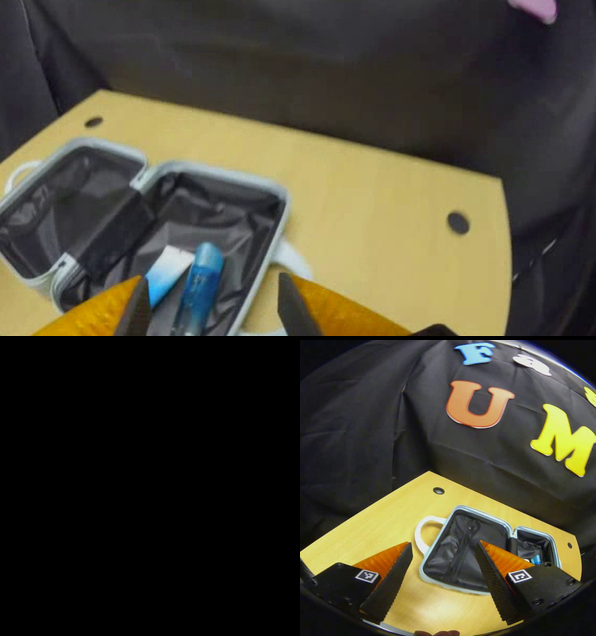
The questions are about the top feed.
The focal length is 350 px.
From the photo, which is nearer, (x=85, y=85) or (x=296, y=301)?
(x=296, y=301)

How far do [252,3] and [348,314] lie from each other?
61.5cm

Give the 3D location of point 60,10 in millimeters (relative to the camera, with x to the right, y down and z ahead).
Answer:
(-453, -371, 509)

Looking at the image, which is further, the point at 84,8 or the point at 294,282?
the point at 84,8

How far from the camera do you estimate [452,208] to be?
1.703 feet

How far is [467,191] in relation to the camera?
549 millimetres

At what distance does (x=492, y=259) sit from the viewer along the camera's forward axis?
437 millimetres

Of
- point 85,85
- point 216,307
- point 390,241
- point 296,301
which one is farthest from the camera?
point 85,85

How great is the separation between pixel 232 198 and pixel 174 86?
356mm

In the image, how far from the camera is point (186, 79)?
66.7 centimetres

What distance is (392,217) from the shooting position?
19.87 inches

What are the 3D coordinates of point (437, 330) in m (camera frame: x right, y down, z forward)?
(0.047, 0.055, 0.090)

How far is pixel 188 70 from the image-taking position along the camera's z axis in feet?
2.149

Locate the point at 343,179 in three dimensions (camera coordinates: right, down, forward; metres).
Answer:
(0.076, 0.022, 0.568)

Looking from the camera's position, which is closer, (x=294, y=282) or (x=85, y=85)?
(x=294, y=282)

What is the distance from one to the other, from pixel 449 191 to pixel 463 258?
0.473 feet

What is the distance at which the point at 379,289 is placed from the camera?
40.7 cm

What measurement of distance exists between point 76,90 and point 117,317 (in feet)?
2.474

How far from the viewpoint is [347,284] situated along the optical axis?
0.412 meters

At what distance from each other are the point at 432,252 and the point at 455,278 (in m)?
0.059

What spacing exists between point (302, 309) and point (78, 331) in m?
0.078

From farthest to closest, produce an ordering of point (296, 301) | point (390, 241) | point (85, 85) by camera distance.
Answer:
point (85, 85)
point (390, 241)
point (296, 301)

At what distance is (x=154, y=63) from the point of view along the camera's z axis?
63.1 centimetres
